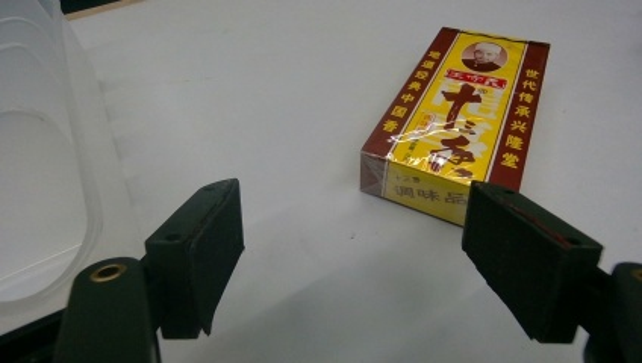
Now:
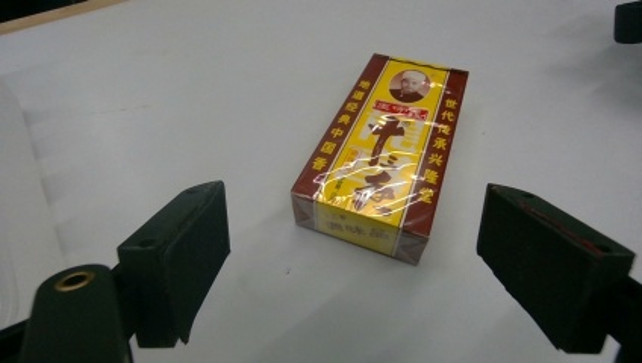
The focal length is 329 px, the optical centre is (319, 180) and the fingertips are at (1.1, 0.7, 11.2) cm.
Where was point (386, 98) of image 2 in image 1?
[459, 67]
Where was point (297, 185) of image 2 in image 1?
[367, 145]
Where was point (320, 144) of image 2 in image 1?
[390, 108]
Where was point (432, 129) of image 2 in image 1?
[512, 97]
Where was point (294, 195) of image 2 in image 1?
[364, 155]
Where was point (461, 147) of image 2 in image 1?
[544, 118]
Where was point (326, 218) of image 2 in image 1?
[396, 182]
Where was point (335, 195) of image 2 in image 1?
[409, 156]
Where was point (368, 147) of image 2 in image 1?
[442, 112]
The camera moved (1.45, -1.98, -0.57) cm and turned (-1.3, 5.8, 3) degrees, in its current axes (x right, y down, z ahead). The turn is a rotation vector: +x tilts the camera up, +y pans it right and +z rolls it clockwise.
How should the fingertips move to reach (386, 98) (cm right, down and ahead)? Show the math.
Match in image 1: (459, 67)
Lens distortion: small
Corrected for the turn = (459, 67) rotated by (1.3, -5.8, -3) degrees = (416, 57)
Shift in y = 57 - 98 = -41 px
Pixels from centre = 57 - 180 = -123 px
Depth = (focal length * move down - pixels from centre * move ahead) / shift = (329 * (-1.98) - (-123) * (-0.57)) / (-41) = (-651.42 - 70.11) / (-41) = -721.53 / (-41) = 17.6 cm
Right of the camera = (x - centre x) * depth / focal length = (386 - 319) * 17.6 / 329 = 3.6 cm
Down from the camera = (y - centre y) * depth / focal length = (98 - 180) * 17.6 / 329 = -4.4 cm
Offset = (right, down, depth) - fingertips = (3.6, -4.4, 17.6) - (1.1, 0.7, 11.2) = (2.5, -5.1, 6.4) cm
Between the fingers? no
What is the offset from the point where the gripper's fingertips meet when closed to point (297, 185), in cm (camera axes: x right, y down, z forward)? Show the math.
Match in image 1: (367, 145)
Lens distortion: small
Corrected for the turn = (367, 145) rotated by (1.3, -5.8, -3) degrees = (331, 136)
Shift in y = 136 - 185 = -49 px
Pixels from centre = 136 - 180 = -44 px
Depth = (focal length * move down - pixels from centre * move ahead) / shift = (329 * (-1.98) - (-44) * (-0.57)) / (-49) = (-651.42 - 25.08) / (-49) = -676.5 / (-49) = 13.8 cm
Right of the camera = (x - centre x) * depth / focal length = (297 - 319) * 13.8 / 329 = -0.9 cm
Down from the camera = (y - centre y) * depth / focal length = (185 - 180) * 13.8 / 329 = 0.2 cm
Offset = (right, down, depth) - fingertips = (-0.9, 0.2, 13.8) - (1.1, 0.7, 11.2) = (-2.0, -0.5, 2.6) cm
Between the fingers? no
